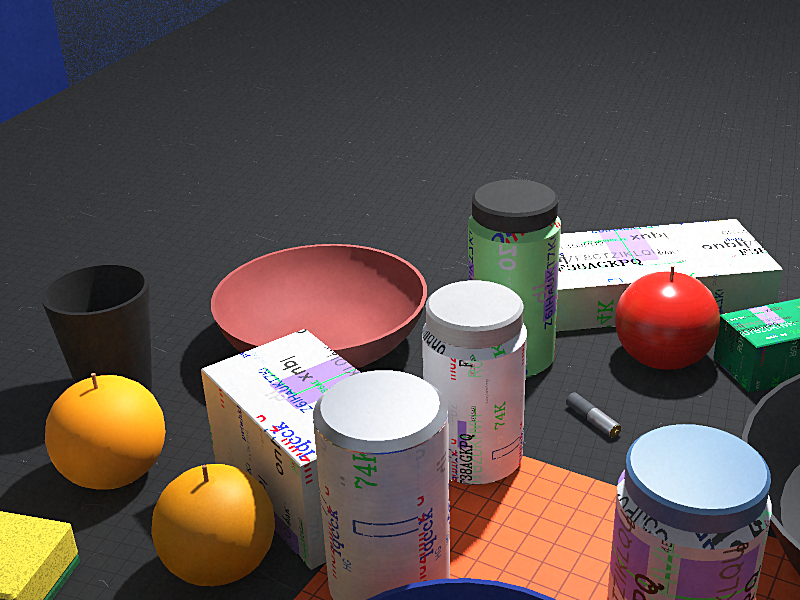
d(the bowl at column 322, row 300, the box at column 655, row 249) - 26.7 centimeters
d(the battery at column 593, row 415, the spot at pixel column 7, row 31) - 290.0 centimeters
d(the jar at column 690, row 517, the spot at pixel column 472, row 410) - 16.0 centimeters
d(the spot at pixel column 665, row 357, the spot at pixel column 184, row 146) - 64.3 centimeters
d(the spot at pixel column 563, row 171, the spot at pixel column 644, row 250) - 25.5 centimeters
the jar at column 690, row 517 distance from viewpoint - 47.0 centimeters
